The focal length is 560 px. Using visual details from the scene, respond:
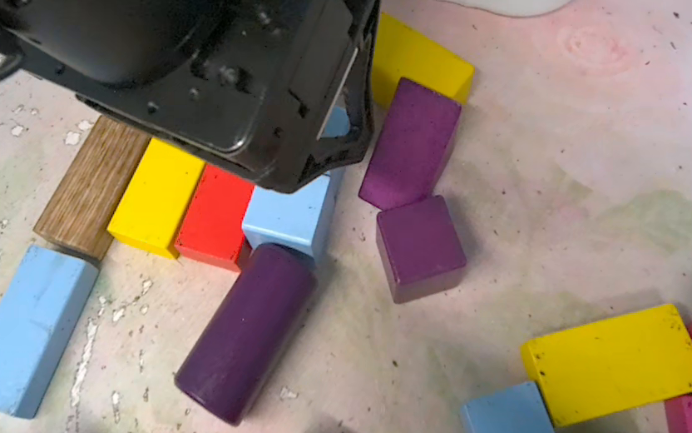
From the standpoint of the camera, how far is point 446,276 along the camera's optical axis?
0.228 m

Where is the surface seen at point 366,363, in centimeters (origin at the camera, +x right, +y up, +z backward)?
(0.8, -5.4, -23.8)

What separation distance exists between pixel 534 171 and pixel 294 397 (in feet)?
0.470

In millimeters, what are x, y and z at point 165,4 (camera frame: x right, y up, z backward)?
(-41, 44, -120)

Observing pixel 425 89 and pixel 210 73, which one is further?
pixel 425 89

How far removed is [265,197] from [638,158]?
6.89 inches

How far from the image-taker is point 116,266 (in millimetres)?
256

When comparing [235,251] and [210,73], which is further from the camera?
[235,251]

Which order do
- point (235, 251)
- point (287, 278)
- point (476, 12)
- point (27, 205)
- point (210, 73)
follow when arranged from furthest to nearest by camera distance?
1. point (476, 12)
2. point (27, 205)
3. point (235, 251)
4. point (287, 278)
5. point (210, 73)

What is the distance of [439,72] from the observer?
0.839 feet

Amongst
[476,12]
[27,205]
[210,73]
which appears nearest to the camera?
[210,73]

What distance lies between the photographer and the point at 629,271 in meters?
0.249

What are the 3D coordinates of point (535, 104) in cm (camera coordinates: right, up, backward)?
(9.4, 5.3, -27.9)

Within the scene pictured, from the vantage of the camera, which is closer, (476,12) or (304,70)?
(304,70)

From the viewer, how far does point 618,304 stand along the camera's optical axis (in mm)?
244

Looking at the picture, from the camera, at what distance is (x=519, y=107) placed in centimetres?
27.9

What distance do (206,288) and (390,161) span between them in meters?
0.097

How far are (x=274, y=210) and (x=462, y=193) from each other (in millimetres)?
89

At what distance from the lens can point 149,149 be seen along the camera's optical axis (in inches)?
10.13

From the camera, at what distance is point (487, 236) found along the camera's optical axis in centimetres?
25.6

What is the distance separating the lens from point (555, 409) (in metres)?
0.217

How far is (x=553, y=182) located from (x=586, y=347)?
73 mm

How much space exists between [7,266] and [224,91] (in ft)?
0.599
